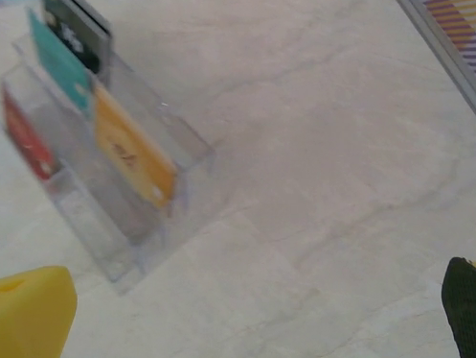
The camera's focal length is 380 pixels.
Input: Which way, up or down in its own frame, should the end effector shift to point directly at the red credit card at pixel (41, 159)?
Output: down
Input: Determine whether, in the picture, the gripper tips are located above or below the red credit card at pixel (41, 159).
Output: below
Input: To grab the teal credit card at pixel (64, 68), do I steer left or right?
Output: left
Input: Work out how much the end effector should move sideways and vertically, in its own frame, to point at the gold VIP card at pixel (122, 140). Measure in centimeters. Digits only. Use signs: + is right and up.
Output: (-9.0, -3.6)
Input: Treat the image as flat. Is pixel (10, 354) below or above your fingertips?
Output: below
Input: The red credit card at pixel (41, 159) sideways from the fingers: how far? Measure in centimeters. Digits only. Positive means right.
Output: -17.1
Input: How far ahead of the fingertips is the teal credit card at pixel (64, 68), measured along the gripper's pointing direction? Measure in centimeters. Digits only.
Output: 21.3
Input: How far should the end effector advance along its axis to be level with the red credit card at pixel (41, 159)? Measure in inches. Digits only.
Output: 7.5
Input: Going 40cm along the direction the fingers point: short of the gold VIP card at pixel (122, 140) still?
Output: nope
